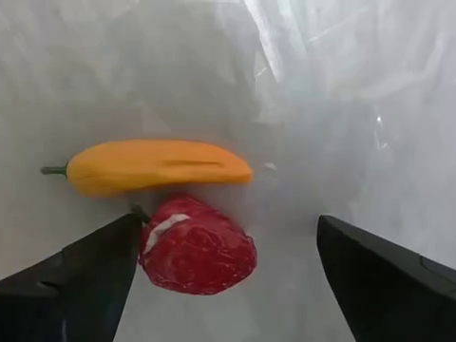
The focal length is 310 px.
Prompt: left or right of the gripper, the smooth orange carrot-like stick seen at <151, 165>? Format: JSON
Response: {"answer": "left"}

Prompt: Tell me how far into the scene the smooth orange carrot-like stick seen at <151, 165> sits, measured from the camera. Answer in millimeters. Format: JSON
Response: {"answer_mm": 93}

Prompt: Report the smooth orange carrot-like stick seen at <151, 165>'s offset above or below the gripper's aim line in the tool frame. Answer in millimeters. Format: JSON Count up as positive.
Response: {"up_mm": 25}

